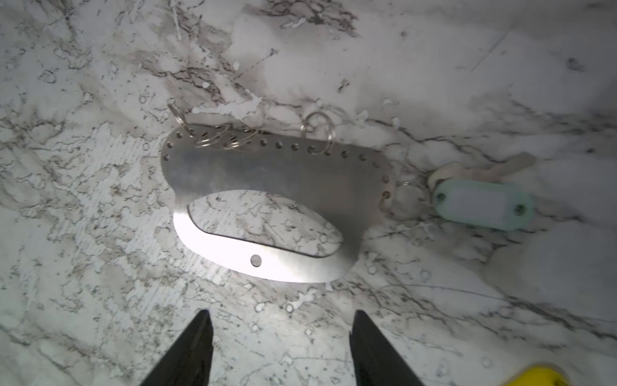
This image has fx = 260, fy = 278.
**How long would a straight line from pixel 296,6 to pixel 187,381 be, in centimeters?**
17.9

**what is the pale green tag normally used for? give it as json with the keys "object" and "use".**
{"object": "pale green tag", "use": "labelling or identifying keys or other items"}

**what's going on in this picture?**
a flat metal plate with a large cutout, small holes and some wire rings, plus a pale green tag, lies on a marble-patterned surface, with two dark gripper fingers and a bit of something yellow at the bottom edge.

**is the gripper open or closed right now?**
the gripper is open, with a gap between its two dark fingers.

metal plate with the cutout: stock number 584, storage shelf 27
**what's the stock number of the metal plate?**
stock number 584

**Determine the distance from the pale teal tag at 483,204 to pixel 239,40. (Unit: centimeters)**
17.0

